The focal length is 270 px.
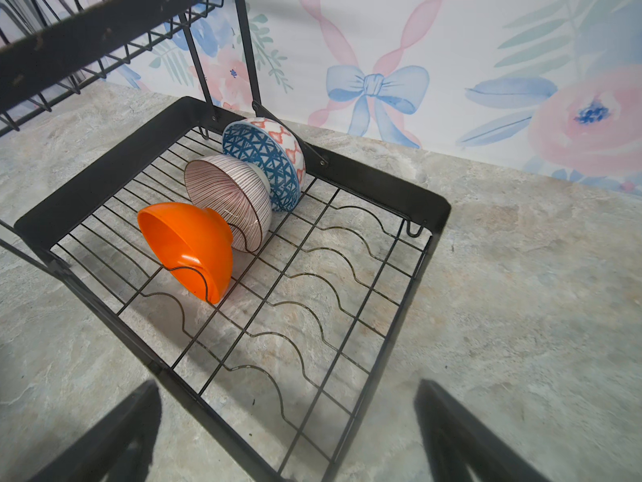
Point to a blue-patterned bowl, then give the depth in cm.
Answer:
(262, 163), 29.5 cm

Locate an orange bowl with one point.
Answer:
(191, 246)

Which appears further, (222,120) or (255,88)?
(222,120)

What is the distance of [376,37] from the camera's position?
1.169 ft

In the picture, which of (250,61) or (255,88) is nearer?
(250,61)

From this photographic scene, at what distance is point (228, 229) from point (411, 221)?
8.51 inches

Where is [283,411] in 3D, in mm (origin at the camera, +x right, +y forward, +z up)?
(-37, 252, -150)

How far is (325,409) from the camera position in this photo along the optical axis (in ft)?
0.836

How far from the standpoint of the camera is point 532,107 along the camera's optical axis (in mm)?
364

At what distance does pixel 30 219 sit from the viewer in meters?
0.278

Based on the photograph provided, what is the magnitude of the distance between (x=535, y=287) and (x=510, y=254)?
0.131 ft

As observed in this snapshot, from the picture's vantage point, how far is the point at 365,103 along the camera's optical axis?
0.424 metres

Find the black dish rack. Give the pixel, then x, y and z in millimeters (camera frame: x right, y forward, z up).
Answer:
(382,175), at (67, 319, 70)

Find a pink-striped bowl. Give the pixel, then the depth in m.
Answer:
[230,196], 0.330 m

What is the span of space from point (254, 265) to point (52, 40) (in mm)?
248

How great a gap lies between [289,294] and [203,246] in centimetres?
11.9

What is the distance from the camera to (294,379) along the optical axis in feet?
0.873

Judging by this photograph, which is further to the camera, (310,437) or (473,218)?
(473,218)

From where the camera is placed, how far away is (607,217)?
14.91 inches

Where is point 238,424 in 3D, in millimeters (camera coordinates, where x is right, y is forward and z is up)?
(-78, 245, -161)

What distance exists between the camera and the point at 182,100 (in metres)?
0.395
